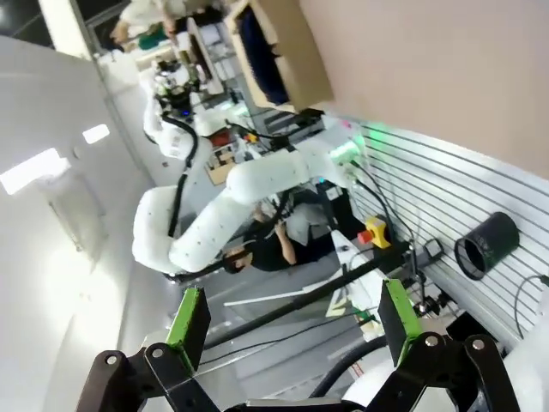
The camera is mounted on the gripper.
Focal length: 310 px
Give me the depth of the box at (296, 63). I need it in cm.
Roughly 51.9 centimetres.
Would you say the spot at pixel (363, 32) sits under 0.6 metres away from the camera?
Yes
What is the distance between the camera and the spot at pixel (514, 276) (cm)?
I'd estimate 44.4 centimetres.
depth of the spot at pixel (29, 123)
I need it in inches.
Looks like 88.1 inches.
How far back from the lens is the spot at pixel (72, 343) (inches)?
The depth is 71.3 inches.
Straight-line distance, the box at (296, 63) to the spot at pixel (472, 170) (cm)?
About 36.8 centimetres, straight-line.
